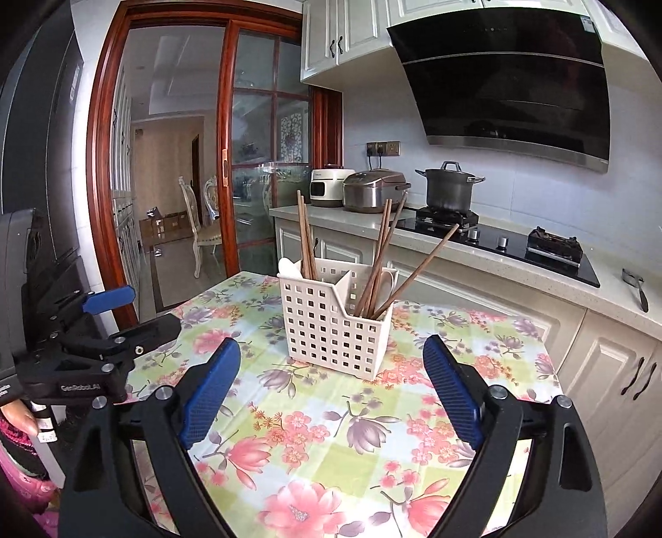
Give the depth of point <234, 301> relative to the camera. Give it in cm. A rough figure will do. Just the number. 57
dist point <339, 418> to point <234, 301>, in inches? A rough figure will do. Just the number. 15
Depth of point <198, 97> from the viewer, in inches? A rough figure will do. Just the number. 136
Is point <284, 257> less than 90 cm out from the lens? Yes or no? No.
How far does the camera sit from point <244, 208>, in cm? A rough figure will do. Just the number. 151
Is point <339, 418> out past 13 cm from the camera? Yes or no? Yes.
